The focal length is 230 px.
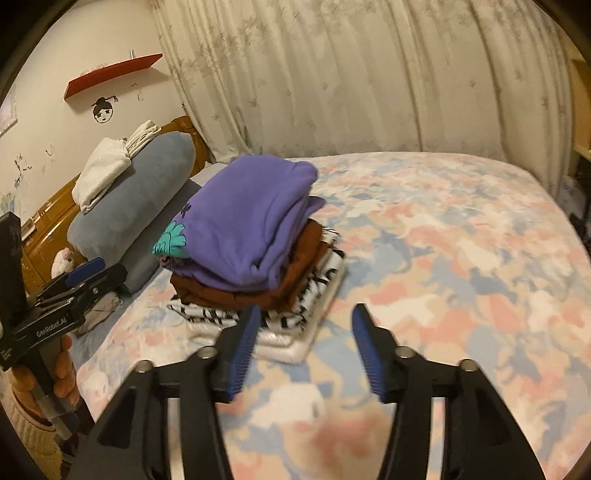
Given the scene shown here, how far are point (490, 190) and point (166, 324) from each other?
1.286 m

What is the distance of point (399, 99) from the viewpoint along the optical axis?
3.283 feet

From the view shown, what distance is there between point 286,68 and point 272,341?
56.62 inches

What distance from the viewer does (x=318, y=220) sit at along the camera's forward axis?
2.536 feet

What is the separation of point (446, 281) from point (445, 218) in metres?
0.264

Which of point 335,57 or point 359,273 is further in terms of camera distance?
point 335,57

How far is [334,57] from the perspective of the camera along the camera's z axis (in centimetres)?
93.8

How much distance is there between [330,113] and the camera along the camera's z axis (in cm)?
120.4

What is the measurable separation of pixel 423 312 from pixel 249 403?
1.357 ft

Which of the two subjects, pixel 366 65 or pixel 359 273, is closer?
pixel 359 273

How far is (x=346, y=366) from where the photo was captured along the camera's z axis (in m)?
0.403

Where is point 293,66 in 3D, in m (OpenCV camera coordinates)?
(-0.055, -1.113, 1.038)

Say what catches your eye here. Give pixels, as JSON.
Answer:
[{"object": "face doodle", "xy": [103, 110]}]

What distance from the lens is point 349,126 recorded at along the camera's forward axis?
4.014 feet

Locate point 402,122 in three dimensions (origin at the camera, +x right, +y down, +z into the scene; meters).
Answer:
(0.584, -0.758, 1.085)

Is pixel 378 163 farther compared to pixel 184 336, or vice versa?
pixel 378 163

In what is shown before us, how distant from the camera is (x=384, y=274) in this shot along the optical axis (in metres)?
0.549

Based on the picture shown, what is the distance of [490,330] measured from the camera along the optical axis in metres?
0.356
